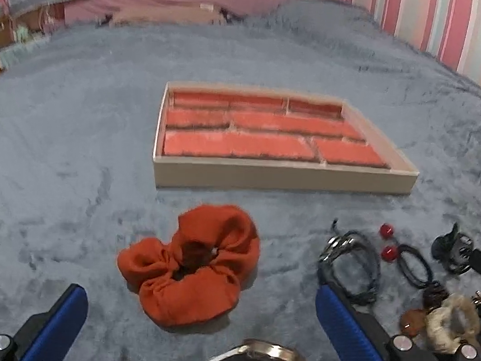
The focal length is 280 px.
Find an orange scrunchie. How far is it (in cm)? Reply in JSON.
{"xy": [208, 290], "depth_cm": 16.2}
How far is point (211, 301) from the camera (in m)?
0.159
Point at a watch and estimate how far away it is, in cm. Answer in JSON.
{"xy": [266, 355], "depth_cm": 13.4}
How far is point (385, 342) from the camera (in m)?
0.065
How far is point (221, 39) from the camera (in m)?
0.924
